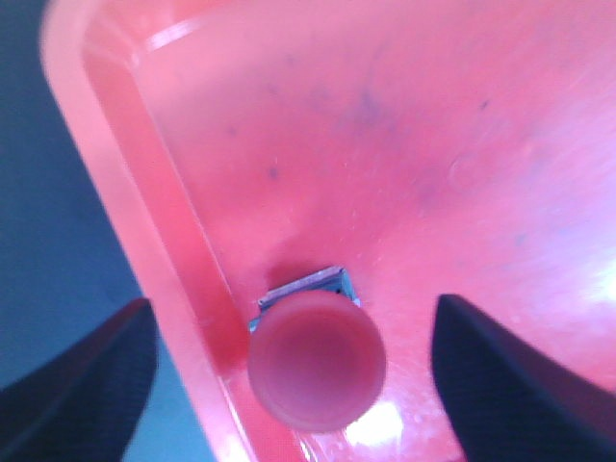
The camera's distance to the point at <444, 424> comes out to 0.210 meters.
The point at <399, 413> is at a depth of 0.211 meters.
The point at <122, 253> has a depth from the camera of 0.219 meters.
